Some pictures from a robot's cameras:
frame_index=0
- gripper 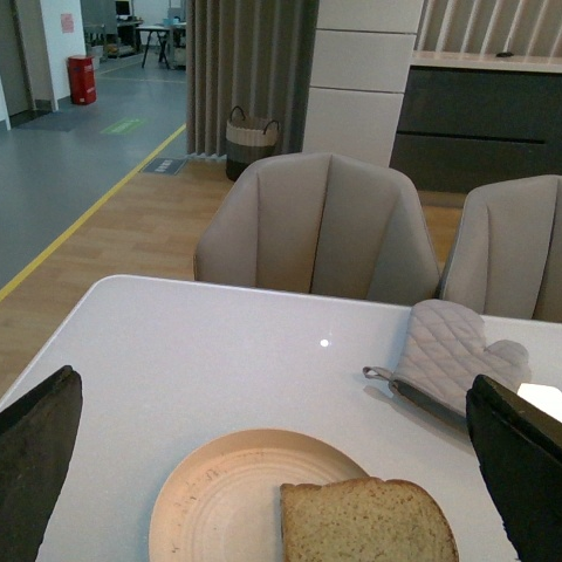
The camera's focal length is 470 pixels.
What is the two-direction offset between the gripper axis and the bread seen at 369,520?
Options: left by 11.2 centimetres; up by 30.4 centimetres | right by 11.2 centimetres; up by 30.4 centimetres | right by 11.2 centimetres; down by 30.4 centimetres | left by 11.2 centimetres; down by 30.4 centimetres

right by 11.2 centimetres; down by 30.4 centimetres

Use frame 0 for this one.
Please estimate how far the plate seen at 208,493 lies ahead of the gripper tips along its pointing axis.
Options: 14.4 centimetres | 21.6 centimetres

21.6 centimetres

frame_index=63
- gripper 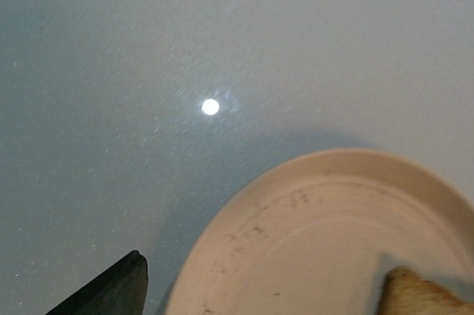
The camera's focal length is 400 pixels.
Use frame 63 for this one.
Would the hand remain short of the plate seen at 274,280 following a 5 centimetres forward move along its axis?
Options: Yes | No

Yes

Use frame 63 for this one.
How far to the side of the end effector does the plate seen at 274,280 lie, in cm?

left by 0.8 centimetres

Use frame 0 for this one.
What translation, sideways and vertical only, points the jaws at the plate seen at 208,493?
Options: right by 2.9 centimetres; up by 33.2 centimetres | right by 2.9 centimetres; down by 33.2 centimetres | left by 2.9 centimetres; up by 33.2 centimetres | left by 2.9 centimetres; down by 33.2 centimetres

left by 2.9 centimetres; down by 33.2 centimetres

